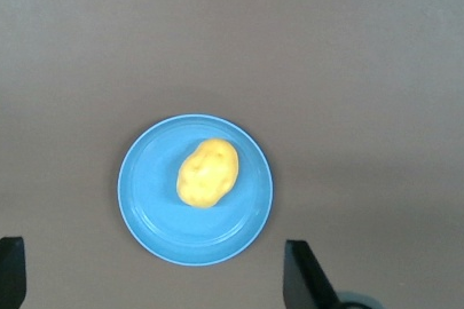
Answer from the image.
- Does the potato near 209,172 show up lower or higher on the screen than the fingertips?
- Higher
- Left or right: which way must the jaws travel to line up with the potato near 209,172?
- Right
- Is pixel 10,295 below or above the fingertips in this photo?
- Below
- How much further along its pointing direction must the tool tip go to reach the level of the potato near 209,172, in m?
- ~0.370 m
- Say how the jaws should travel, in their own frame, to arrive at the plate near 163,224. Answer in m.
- 0.019 m left / 0.170 m down / 0.409 m forward
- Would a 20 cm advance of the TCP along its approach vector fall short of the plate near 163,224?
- Yep
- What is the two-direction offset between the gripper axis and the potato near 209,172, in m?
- 0.039 m right / 0.086 m down
